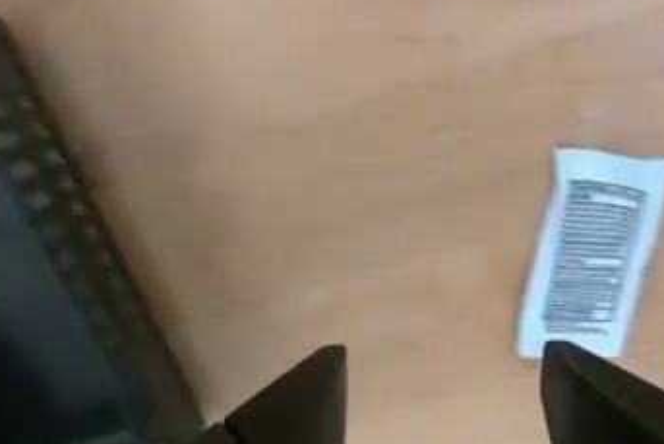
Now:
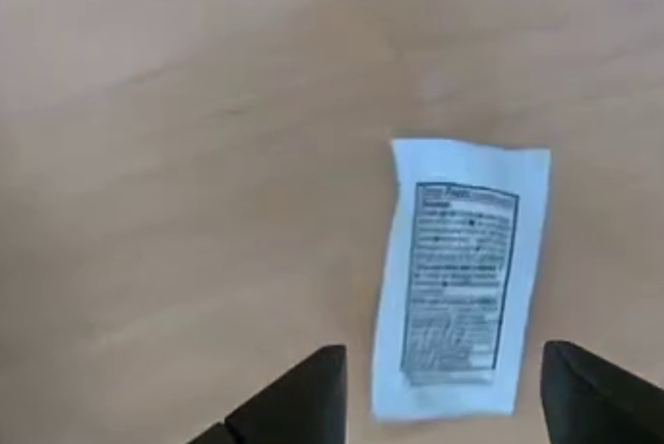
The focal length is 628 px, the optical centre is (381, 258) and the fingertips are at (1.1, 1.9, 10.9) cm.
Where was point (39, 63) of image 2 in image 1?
[302, 85]
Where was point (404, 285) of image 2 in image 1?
[552, 255]
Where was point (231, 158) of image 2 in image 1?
[434, 158]
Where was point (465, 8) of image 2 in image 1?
[621, 56]
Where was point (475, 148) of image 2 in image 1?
[616, 157]
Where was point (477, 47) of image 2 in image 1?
[628, 83]
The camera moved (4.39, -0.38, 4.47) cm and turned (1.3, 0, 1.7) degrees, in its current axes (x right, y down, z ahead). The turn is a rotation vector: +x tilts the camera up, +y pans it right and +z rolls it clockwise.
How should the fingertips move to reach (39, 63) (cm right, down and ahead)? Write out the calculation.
In image 1: (302, 85)
Lens distortion: small
Corrected for the turn = (302, 85) rotated by (-1.3, 0, -1.7) degrees = (298, 103)
Parallax in x = 298 - 39 = 259 px
Pixels from centre = 298 - 381 = -83 px
Depth = (focal length * move right - pixels from centre * move ahead) / parallax = (628 * 4.39 - (-83) * 4.47) / 259 = (2756.92 - (-371.01)) / 259 = 3127.93 / 259 = 12.1 cm
Right of the camera = (x - centre x) * depth / focal length = (39 - 381) * 12.1 / 628 = -6.6 cm
Down from the camera = (y - centre y) * depth / focal length = (63 - 258) * 12.1 / 628 = -3.8 cm
Offset = (right, down, depth) - fingertips = (-6.6, -3.8, 12.1) - (1.1, 1.9, 10.9) = (-7.7, -5.7, 1.2) cm
Between the fingers? no
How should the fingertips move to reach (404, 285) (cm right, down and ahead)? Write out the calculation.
In image 1: (552, 255)
Lens distortion: small
Corrected for the turn = (552, 255) rotated by (-1.3, 0, -1.7) degrees = (552, 264)
Parallax in x = 552 - 404 = 148 px
Pixels from centre = 552 - 381 = 171 px
Depth = (focal length * move right - pixels from centre * move ahead) / parallax = (628 * 4.39 - 171 * 4.47) / 148 = (2756.92 - 764.37) / 148 = 1992.55 / 148 = 13.5 cm
Right of the camera = (x - centre x) * depth / focal length = (404 - 381) * 13.5 / 628 = 0.5 cm
Down from the camera = (y - centre y) * depth / focal length = (285 - 258) * 13.5 / 628 = 0.6 cm
Offset = (right, down, depth) - fingertips = (0.5, 0.6, 13.5) - (1.1, 1.9, 10.9) = (-0.6, -1.3, 2.6) cm
Between the fingers? no
